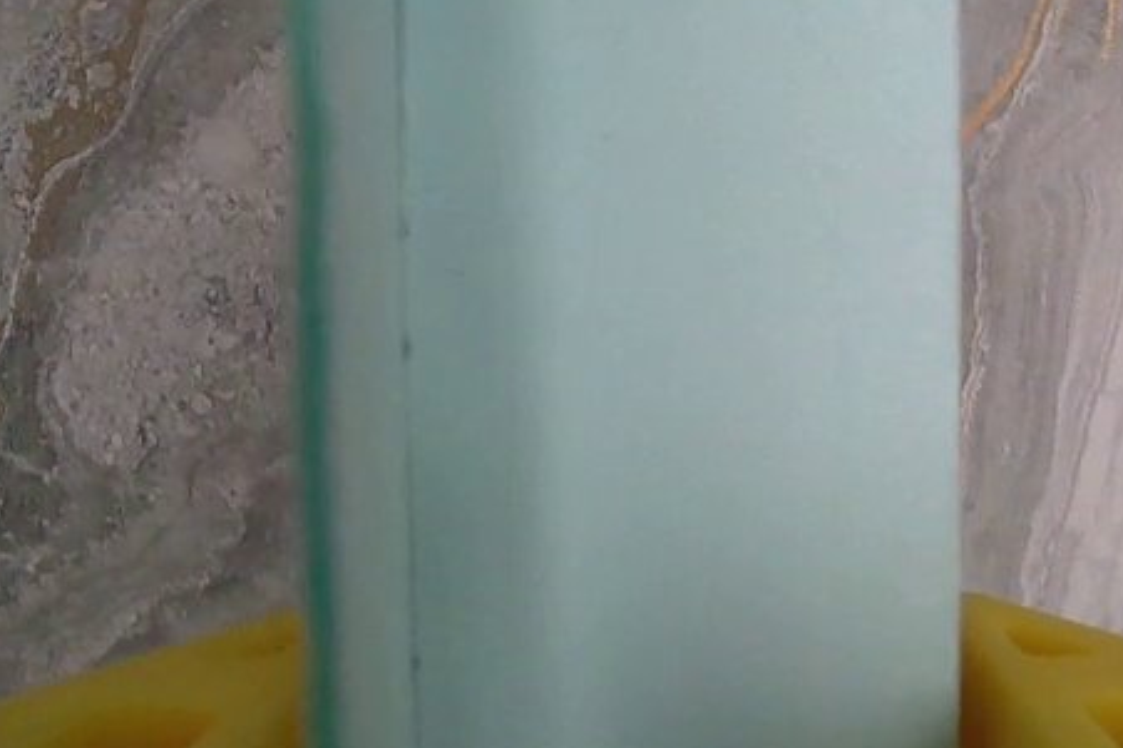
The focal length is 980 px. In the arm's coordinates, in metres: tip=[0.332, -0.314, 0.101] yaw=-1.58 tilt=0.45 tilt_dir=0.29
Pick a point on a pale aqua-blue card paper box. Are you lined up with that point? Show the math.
Pale aqua-blue card paper box: at (674, 386)
Going straight down, the gripper lands at: (649, 656)
Error right in the image ≈ 0.005 m
Error up in the image ≈ 0.028 m
Image right, in the arm's axes = (cos(yaw), sin(yaw)) = (cos(-1.58), sin(-1.58)) = (-0.009, -1.000)
Image up, in the arm's axes = (-sin(yaw), cos(yaw)) = (1.000, -0.009)
Move = error right * image right + error up * image up = 0.005 * (-0.009, -1.000) + 0.028 * (1.000, -0.009) = (0.028, -0.005) m
Target = tip + move = (0.332, -0.314) + (0.028, -0.005) = (0.360, -0.319) m
Distance to move = sqrt(0.028^2 + (-0.005)^2) = 0.028 m
Lined up (within 0.02 m)? 0.028 >= 0.02, so no
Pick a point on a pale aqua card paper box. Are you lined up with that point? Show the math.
Pale aqua card paper box: at (674, 316)
Going straight down, the gripper lands at: (649, 656)
Error right in the image ≈ 0.005 m
Error up in the image ≈ 0.033 m
Image right, in the arm's axes = (cos(yaw), sin(yaw)) = (cos(-1.58), sin(-1.58)) = (-0.009, -1.000)
Image up, in the arm's axes = (-sin(yaw), cos(yaw)) = (1.000, -0.009)
Move = error right * image right + error up * image up = 0.005 * (-0.009, -1.000) + 0.033 * (1.000, -0.009) = (0.033, -0.005) m
Target = tip + move = (0.332, -0.314) + (0.033, -0.005) = (0.365, -0.319) m
Distance to move = sqrt(0.033^2 + (-0.005)^2) = 0.033 m
Lined up (within 0.02 m)? 0.033 >= 0.02, so no
